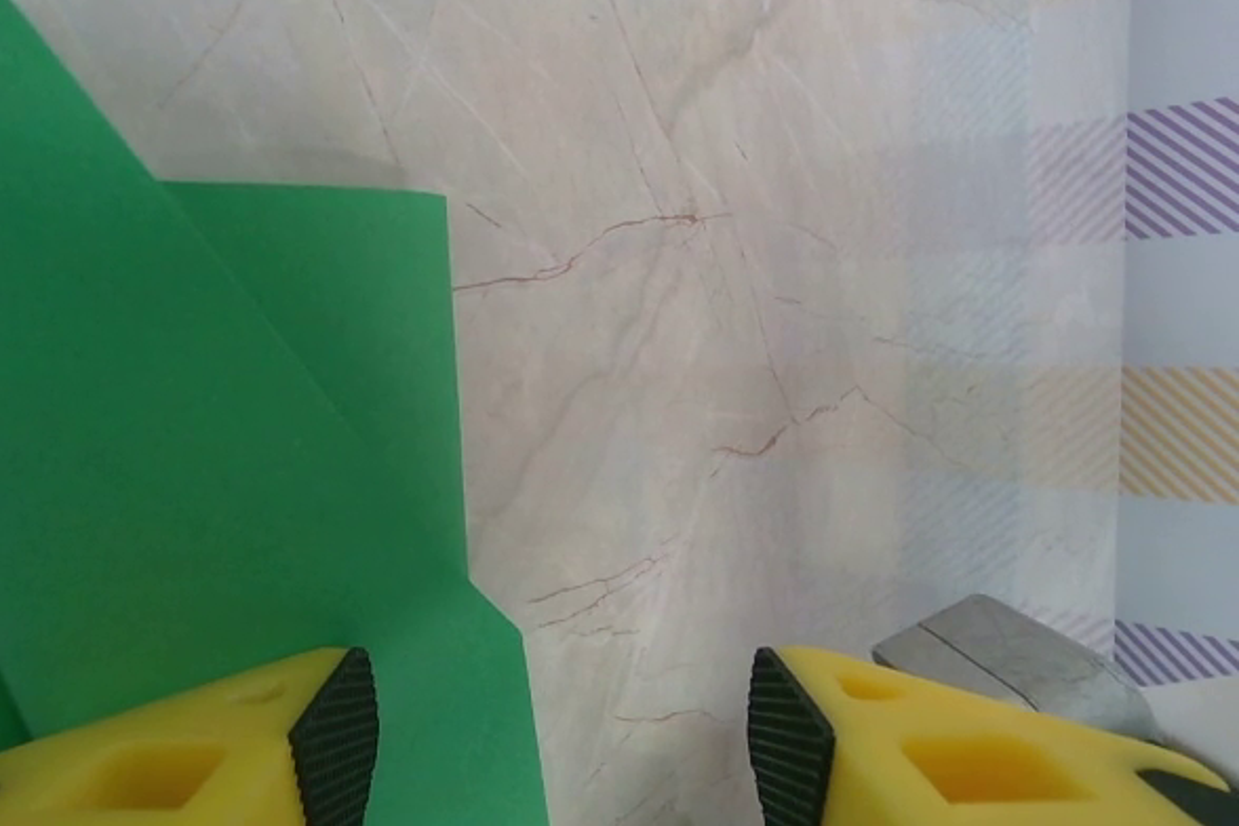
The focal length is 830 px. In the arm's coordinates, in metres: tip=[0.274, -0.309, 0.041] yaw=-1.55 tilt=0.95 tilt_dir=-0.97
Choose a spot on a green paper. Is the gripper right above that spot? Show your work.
Green paper: pixel (154, 506)
Spot straight below the gripper: (436, 653)
Offset right in the image ≈ -0.036 m
Offset up in the image ≈ 0.023 m
Image right, in the arm's axes = (cos(yaw), sin(yaw)) = (cos(-1.55), sin(-1.55)) = (0.021, -1.000)
Image up, in the arm's axes = (-sin(yaw), cos(yaw)) = (1.000, 0.021)
Move = offset right · image right + offset up · image up = -0.036 · (0.021, -1.000) + 0.023 · (1.000, 0.021) = (0.022, 0.036) m
Goal = tip + move = (0.274, -0.309) + (0.022, 0.036) = (0.296, -0.273) m
Length of the move = √(0.022² + 0.036²) = 0.042 m
Lined up (within 0.02 m)? 0.042 ≥ 0.02, so no
